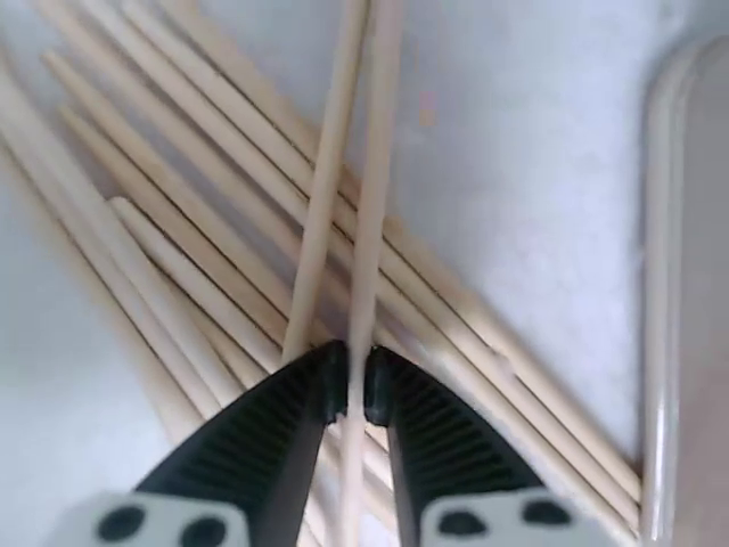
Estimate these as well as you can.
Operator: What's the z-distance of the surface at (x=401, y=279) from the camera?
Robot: 13 cm.
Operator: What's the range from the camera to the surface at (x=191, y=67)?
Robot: 11 cm.
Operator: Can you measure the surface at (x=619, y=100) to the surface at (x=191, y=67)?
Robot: 10 cm.
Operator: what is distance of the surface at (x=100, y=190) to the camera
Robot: 11 cm.
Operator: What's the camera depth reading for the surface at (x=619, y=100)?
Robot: 12 cm.
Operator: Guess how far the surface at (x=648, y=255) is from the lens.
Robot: 13 cm.
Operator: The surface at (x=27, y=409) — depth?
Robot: 13 cm.
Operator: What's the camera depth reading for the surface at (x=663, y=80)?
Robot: 12 cm.
